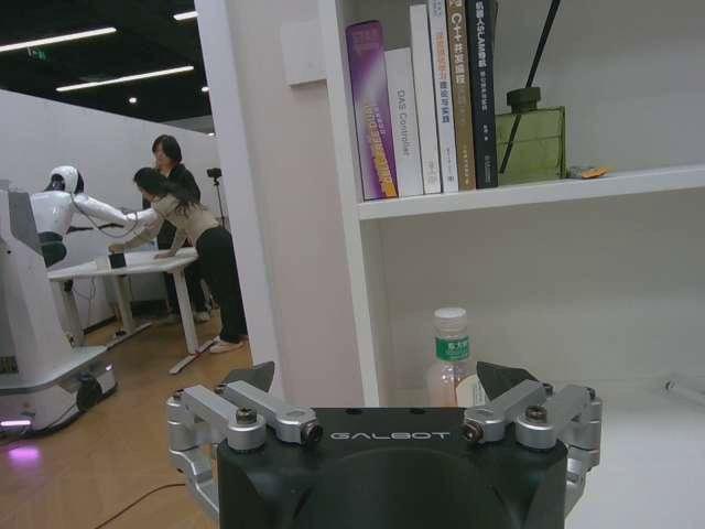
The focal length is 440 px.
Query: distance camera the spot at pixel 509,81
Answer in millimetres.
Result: 654 mm
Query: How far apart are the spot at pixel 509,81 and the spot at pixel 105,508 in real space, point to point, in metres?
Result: 2.018 m
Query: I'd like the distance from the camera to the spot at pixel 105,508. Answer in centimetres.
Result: 169.2 cm
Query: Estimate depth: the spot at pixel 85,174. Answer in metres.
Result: 3.969 m
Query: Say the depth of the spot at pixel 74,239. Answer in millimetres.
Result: 3666 mm
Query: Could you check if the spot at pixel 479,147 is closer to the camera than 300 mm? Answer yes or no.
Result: no
